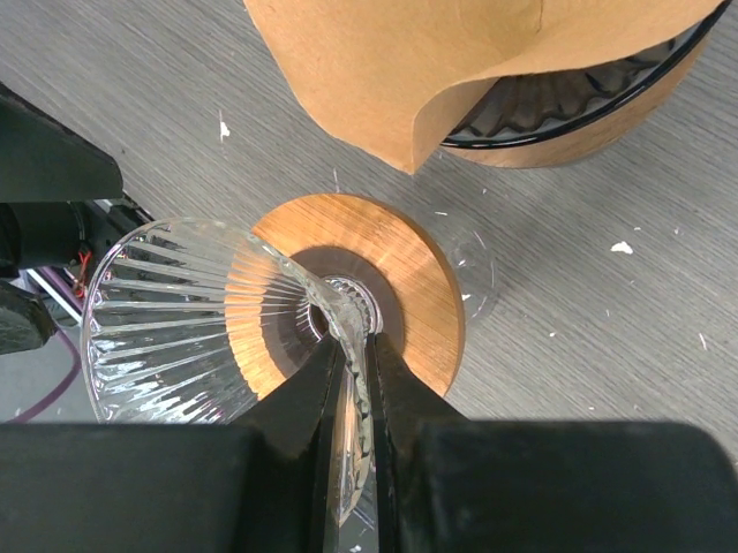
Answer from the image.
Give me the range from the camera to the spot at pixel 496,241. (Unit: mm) 303 mm.
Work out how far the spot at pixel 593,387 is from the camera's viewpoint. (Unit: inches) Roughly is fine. 12 in.
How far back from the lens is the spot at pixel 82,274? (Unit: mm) 441 mm.
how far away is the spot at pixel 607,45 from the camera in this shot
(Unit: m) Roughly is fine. 0.08 m.
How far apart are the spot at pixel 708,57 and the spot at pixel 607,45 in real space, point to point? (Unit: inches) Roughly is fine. 9 in.
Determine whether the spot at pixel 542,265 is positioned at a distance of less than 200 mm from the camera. No.
